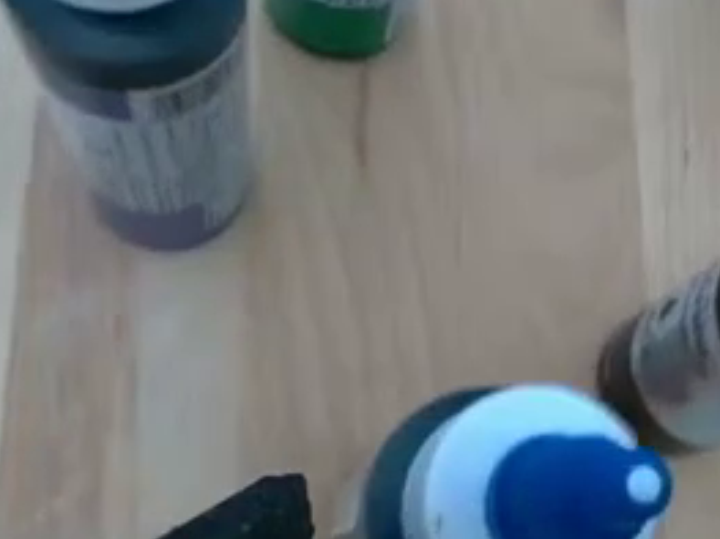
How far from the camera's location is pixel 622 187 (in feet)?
0.727

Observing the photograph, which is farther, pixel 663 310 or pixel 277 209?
pixel 277 209

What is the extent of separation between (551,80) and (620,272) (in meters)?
0.053

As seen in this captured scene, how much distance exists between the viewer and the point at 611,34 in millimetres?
235

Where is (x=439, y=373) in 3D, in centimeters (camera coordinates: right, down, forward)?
(1.9, 2.4, 20.1)

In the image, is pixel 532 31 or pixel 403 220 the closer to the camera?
pixel 403 220

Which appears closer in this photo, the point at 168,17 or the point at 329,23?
the point at 168,17

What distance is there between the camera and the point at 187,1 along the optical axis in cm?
12.8

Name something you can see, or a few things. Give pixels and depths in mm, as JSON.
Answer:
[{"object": "blue-tipped bottle", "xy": [505, 507], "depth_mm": 90}]

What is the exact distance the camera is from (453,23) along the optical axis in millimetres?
230

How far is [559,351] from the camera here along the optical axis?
20.6cm

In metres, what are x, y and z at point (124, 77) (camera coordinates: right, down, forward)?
(-0.033, -0.027, 0.133)

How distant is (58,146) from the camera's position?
0.207 metres

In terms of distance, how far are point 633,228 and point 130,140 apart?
0.126 metres

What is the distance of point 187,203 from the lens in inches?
7.07

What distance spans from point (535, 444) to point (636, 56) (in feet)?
0.562

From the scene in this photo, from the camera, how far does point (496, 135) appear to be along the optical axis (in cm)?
22.2

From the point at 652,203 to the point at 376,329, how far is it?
0.261ft
